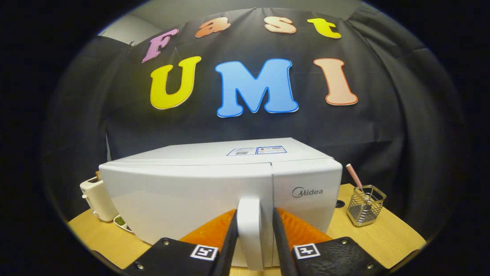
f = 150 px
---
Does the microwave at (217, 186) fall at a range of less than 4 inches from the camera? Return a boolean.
false

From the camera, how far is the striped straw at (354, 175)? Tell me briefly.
12.0 inches from the camera.

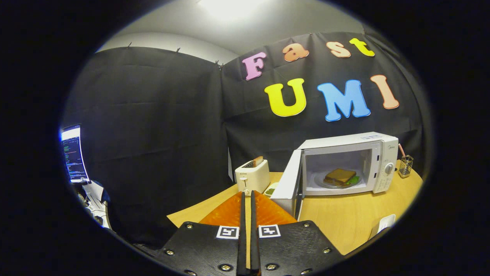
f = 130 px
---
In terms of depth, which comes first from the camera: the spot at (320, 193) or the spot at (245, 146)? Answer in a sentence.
The spot at (320, 193) is in front.

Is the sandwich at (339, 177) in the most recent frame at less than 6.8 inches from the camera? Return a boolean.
false

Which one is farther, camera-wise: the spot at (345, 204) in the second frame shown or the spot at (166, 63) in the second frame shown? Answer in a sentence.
The spot at (166, 63) in the second frame shown is more distant.

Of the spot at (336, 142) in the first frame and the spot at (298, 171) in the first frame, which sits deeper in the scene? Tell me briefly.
The spot at (336, 142) in the first frame, I'd say.

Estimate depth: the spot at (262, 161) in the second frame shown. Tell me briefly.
Roughly 26.9 inches from the viewpoint.

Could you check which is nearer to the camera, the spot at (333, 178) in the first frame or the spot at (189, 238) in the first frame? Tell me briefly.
Closer: the spot at (189, 238) in the first frame

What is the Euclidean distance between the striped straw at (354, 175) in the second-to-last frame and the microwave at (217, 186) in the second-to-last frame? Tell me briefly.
approx 14.6 inches

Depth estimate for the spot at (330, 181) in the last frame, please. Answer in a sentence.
The spot at (330, 181) in the last frame sits about 16.2 inches away.

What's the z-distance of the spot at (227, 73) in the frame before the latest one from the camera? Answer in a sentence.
It's roughly 24.0 inches from the lens.

